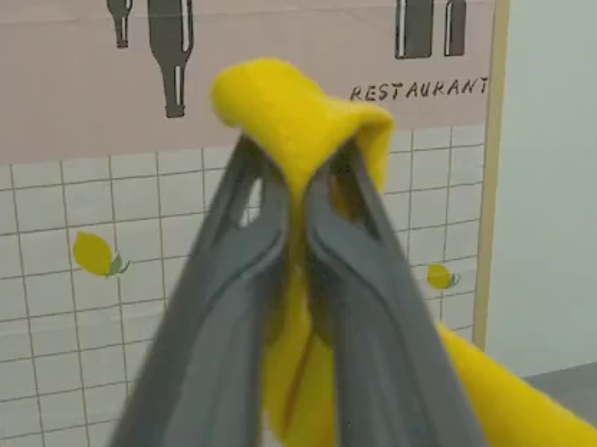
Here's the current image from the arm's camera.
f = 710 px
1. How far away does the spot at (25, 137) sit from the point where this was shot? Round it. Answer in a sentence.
I'd estimate 70 centimetres.
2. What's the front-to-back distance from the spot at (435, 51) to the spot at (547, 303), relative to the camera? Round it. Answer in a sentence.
It's 41 centimetres deeper.
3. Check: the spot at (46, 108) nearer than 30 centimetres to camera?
No
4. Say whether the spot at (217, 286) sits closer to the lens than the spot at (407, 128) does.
Yes
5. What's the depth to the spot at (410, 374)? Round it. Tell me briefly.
Approximately 7 centimetres.
